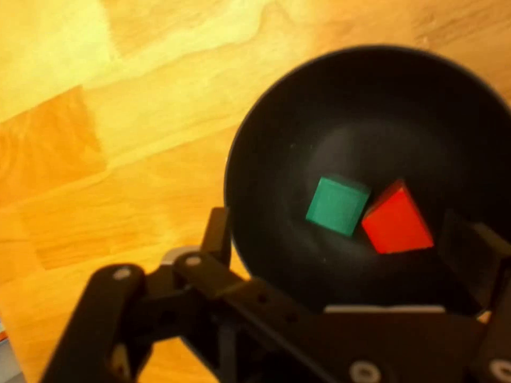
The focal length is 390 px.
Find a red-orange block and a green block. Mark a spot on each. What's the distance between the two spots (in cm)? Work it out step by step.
Red-orange block: pixel (398, 223), depth ≈ 21.7 cm
Green block: pixel (336, 208), depth ≈ 26.2 cm
Offset across the image ≈ 2.7 cm
Depth offset = 26.2 - 21.7 = 4.5 cm
Total distance = √(offset across the image² + depth offset²) = √(2.7² + 4.5²) = 5.2 cm
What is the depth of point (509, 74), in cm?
23.7
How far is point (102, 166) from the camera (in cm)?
35.7
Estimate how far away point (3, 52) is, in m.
0.367
